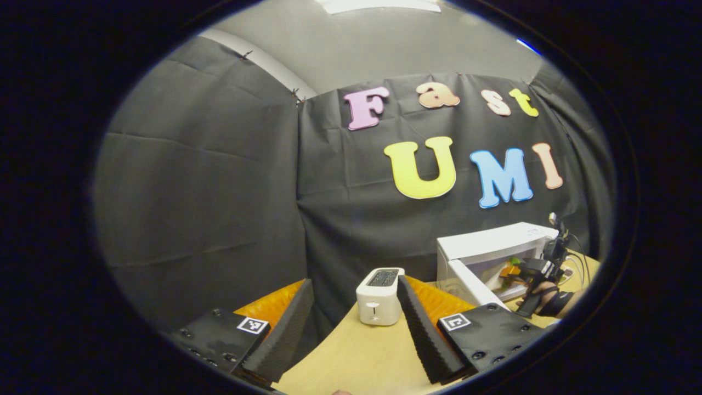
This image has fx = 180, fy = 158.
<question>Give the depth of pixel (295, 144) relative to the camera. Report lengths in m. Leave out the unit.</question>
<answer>0.997</answer>
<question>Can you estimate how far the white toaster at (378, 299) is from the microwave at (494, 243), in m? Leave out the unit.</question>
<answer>0.409</answer>
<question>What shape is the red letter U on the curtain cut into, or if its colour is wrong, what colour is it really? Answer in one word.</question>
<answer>Yellow</answer>
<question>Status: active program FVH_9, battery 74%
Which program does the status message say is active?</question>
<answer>The active program is FVH_9.</answer>
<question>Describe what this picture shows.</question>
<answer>A fisheye view from a gripper shows its two jaws over a wooden table with a small white toaster and a white box-like appliance, in front of a black curtain with colourful letters on it.</answer>
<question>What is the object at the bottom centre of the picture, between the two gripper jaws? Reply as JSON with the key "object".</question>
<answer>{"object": "white toaster"}</answer>
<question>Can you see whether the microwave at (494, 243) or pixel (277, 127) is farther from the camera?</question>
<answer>pixel (277, 127)</answer>
